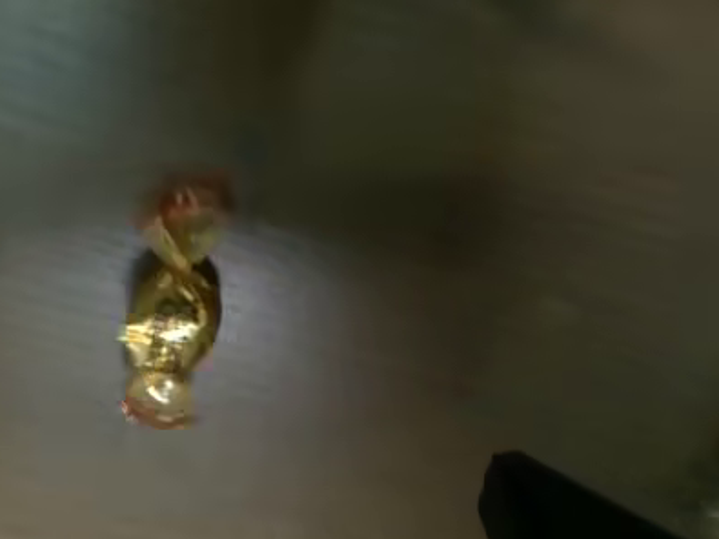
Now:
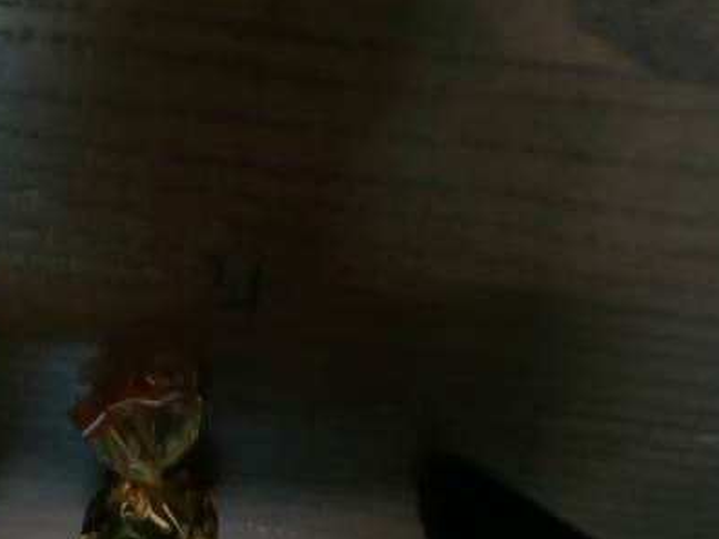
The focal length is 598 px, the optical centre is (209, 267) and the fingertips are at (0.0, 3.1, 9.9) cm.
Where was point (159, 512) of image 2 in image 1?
[187, 288]
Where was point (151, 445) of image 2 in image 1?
[189, 244]
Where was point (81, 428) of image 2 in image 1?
[140, 231]
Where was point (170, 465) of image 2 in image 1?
[197, 260]
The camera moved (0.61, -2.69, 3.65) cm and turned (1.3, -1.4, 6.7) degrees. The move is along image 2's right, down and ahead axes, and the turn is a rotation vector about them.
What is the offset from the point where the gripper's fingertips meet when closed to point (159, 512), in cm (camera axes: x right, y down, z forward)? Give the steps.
In image 1: (187, 288)
Lens distortion: small
Corrected for the turn = (187, 288) rotated by (-1.3, 1.4, -6.7) degrees = (205, 303)
Parallax in y = 303 - 512 = -209 px
Pixels from centre = 303 - 267 = 36 px
Depth = (focal length * move down - pixels from centre * move ahead) / parallax = (598 * (-2.69) - 36 * 3.65) / (-209) = (-1608.62 - 131.4) / (-209) = -1740.02 / (-209) = 8.3 cm
Right of the camera = (x - centre x) * depth / focal length = (159 - 209) * 8.3 / 598 = -0.7 cm
Down from the camera = (y - centre y) * depth / focal length = (512 - 267) * 8.3 / 598 = 3.4 cm
From the fingertips = (right, down, depth) - fingertips = (-0.7, 3.4, 8.3) - (0.0, 3.1, 9.9) = (-0.7, 0.3, -1.6) cm
If I closed now, would that point be between the fingertips? yes
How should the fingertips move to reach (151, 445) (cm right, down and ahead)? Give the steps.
In image 1: (189, 244)
Lens distortion: small
Corrected for the turn = (189, 244) rotated by (-1.3, 1.4, -6.7) degrees = (202, 259)
Parallax in y = 259 - 445 = -186 px
Pixels from centre = 259 - 267 = -8 px
Depth = (focal length * move down - pixels from centre * move ahead) / parallax = (598 * (-2.69) - (-8) * 3.65) / (-186) = (-1608.62 - (-29.2)) / (-186) = -1579.42 / (-186) = 8.5 cm
Right of the camera = (x - centre x) * depth / focal length = (151 - 209) * 8.5 / 598 = -0.8 cm
Down from the camera = (y - centre y) * depth / focal length = (445 - 267) * 8.5 / 598 = 2.5 cm
From the fingertips = (right, down, depth) - fingertips = (-0.8, 2.5, 8.5) - (0.0, 3.1, 9.9) = (-0.8, -0.6, -1.4) cm
If I closed now, would that point be between the fingertips? maybe
